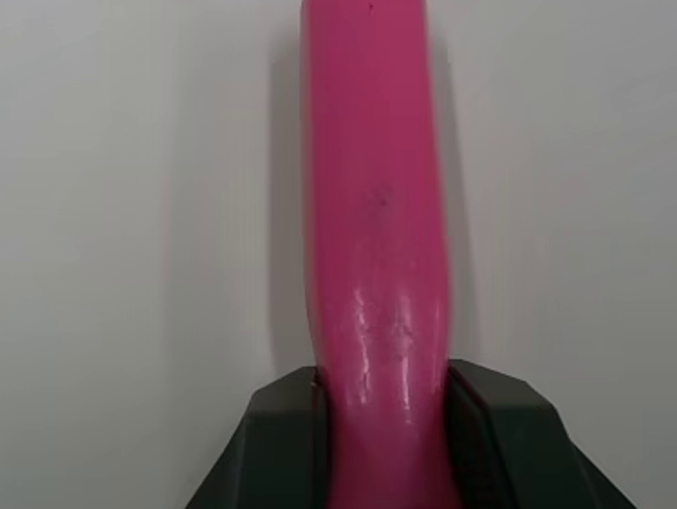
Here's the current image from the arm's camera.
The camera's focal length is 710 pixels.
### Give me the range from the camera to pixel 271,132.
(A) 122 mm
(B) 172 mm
A

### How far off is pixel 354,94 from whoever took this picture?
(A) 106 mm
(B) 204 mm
A

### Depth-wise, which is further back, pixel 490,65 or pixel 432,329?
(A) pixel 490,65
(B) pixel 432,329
A

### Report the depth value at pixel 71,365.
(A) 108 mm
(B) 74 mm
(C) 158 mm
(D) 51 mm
A

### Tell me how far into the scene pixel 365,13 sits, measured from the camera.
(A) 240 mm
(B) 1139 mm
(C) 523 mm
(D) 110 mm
D

